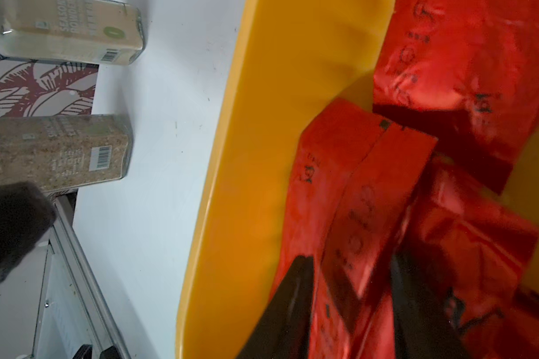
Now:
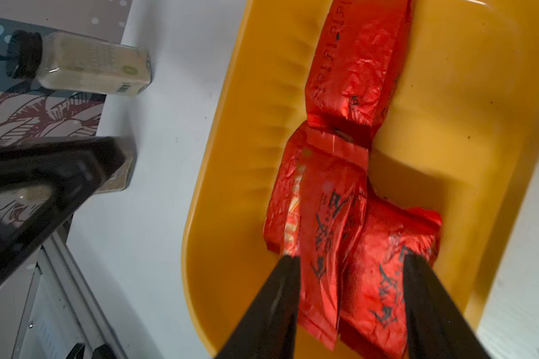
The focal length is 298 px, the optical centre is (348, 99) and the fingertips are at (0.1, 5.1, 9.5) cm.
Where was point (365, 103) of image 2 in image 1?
[506, 106]
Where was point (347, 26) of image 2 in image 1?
out of view
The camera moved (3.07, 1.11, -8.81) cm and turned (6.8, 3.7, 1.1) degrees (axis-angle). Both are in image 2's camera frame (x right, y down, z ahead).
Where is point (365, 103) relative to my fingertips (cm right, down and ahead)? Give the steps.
Match in image 1: (506, 106)
Lens distortion: small
Without the rotation = (506, 106) rotated by (-6.8, -3.7, -1.1) degrees = (484, 138)
Parallax in x = 484 - 365 = 119 px
Pixels from centre = 484 - 348 = 136 px
Depth = (focal length × move right - pixels from centre × move ahead) / parallax = (298 × 3.07 - 136 × (-8.81)) / 119 = (914.86 - (-1198.16)) / 119 = 2113.02 / 119 = 17.8 cm
Right of the camera = (x - centre x) × depth / focal length = (365 - 348) × 17.8 / 298 = 1.0 cm
Down from the camera = (y - centre y) × depth / focal length = (103 - 99) × 17.8 / 298 = 0.2 cm
From the fingertips = (right, down, depth) - fingertips = (1.0, 0.2, 17.8) - (0.1, 5.1, 9.5) = (0.9, -4.9, 8.3) cm
Between the fingers? no
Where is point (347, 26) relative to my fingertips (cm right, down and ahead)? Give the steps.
Match in image 1: out of view, so can't triangulate
Estimated depth ≈ 19.1 cm
Right of the camera ≈ 0.0 cm
Down from the camera ≈ -4.4 cm
From the fingertips = (right, down, depth) - fingertips = (0.0, -4.4, 19.1) - (0.1, 5.1, 9.5) = (-0.1, -9.5, 9.6) cm
Between the fingers? no
